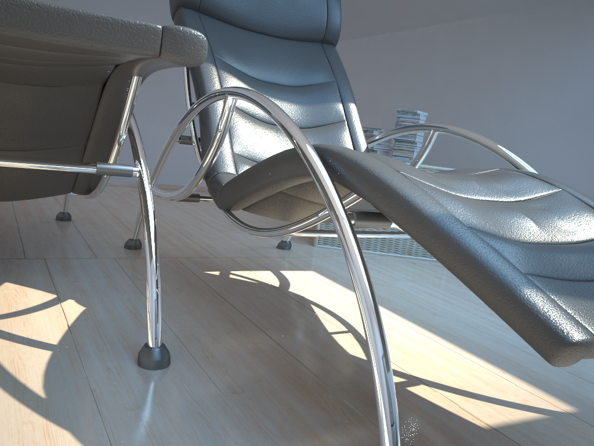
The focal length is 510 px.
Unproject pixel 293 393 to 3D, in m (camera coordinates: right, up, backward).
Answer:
(-0.01, -0.38, -1.14)

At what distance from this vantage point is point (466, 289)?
2.29m

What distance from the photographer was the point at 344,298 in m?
1.91

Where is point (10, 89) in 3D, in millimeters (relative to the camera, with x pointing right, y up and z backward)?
(-647, 302, -1160)

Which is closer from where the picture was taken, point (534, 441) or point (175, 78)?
point (534, 441)

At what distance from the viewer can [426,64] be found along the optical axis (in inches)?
150

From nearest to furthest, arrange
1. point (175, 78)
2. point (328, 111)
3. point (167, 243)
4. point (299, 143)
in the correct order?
1. point (299, 143)
2. point (328, 111)
3. point (167, 243)
4. point (175, 78)

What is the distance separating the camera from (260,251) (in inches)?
99.1

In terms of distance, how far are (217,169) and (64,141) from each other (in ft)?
1.43

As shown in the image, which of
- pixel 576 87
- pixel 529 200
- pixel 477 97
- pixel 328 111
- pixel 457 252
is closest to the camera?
pixel 457 252

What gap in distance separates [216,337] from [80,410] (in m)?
0.47

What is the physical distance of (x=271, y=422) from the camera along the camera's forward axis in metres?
1.01

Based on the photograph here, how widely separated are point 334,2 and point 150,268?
154cm

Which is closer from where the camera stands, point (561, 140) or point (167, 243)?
point (167, 243)

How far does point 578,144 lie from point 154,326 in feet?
8.42

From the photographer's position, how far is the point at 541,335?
676mm

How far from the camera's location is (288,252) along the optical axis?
8.44ft

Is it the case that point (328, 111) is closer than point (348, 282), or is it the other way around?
point (328, 111)

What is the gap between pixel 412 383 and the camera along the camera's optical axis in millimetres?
1268

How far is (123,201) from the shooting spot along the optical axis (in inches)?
137

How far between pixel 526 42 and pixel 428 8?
80cm

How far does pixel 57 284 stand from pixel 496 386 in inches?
53.0

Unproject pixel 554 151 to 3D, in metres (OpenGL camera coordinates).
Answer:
(1.47, 0.41, -2.94)
